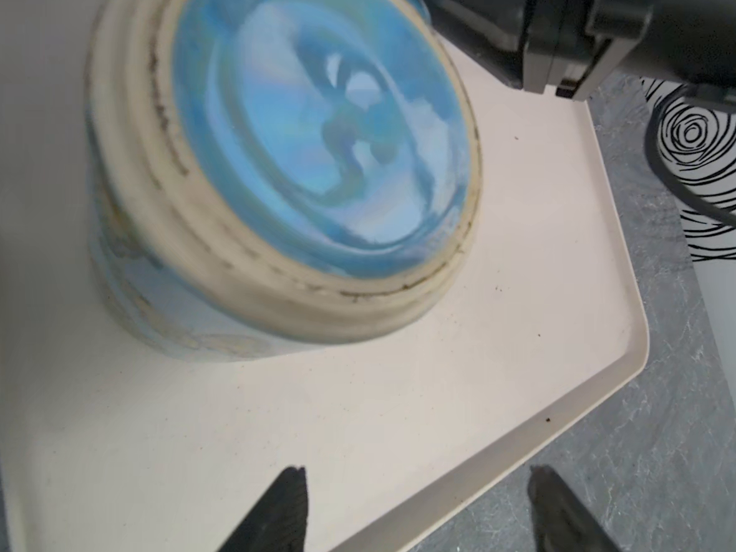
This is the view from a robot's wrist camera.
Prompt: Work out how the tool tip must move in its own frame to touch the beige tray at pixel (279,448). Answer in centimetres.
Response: It's 5.6 centimetres left, 5.7 centimetres down and 5.7 centimetres forward in the gripper's frame.

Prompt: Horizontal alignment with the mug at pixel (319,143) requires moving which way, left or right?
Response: I'd say left.

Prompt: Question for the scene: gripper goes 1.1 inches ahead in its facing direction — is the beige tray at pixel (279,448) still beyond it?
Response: Yes

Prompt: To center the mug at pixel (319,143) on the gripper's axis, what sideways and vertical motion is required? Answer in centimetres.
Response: The in-plane displacement from the gripper axis to the mug at pixel (319,143) amounts to 1.8 centimetres left and 6.8 centimetres up.

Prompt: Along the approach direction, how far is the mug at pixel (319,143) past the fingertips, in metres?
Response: Looks like 0.019 metres.

